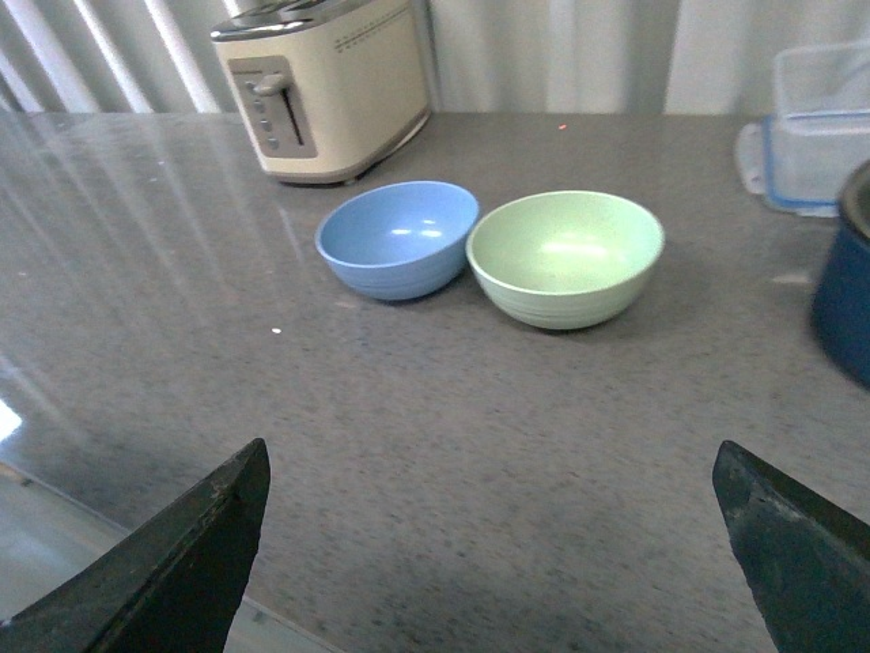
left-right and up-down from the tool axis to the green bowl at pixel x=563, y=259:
right: 0.092 metres, then down: 0.094 metres
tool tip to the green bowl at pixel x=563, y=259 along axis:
0.325 metres
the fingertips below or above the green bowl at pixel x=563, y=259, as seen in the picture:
below
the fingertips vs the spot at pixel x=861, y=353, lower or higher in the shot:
lower
